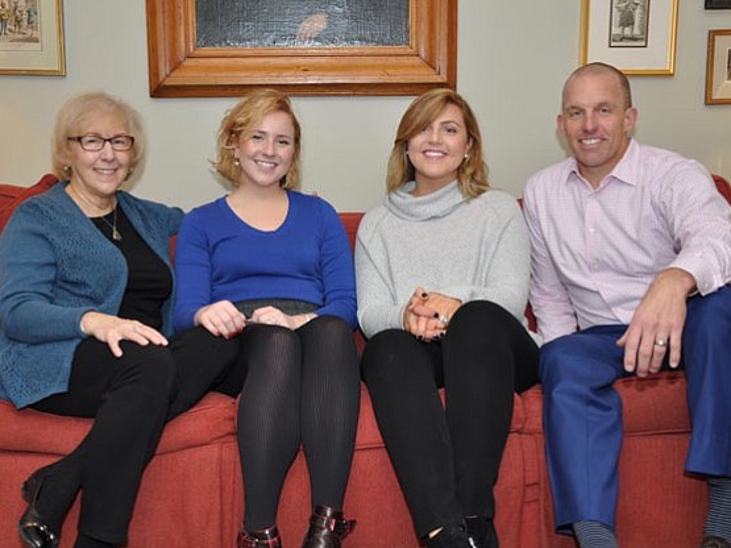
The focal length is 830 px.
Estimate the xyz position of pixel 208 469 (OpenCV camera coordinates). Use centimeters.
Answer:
(-33, 41, 173)

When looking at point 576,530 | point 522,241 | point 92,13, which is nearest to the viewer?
point 576,530

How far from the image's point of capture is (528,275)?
2033 millimetres

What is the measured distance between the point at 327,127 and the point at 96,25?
0.79m

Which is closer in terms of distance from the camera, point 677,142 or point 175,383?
point 175,383

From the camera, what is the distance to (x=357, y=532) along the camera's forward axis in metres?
1.79

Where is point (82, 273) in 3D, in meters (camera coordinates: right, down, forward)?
(-0.65, 0.00, 1.88)

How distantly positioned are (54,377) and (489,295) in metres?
0.98

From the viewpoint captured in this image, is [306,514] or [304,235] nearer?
[306,514]

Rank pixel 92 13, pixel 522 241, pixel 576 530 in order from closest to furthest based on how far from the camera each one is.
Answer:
1. pixel 576 530
2. pixel 522 241
3. pixel 92 13

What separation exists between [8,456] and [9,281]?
37 centimetres

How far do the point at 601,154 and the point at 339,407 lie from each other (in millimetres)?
949

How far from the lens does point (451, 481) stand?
5.29ft

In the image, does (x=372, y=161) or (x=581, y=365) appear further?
(x=372, y=161)

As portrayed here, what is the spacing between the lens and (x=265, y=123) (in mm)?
2059

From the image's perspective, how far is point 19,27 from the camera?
2.60 metres

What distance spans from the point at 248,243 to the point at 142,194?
0.80 m

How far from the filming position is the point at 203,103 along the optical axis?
105 inches

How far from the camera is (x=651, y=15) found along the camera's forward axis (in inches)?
107

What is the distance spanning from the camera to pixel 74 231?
189cm

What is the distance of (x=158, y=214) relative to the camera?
217 cm

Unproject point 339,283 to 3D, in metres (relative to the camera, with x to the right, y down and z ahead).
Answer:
(-0.07, 0.02, 2.09)

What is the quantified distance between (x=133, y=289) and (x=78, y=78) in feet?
3.34
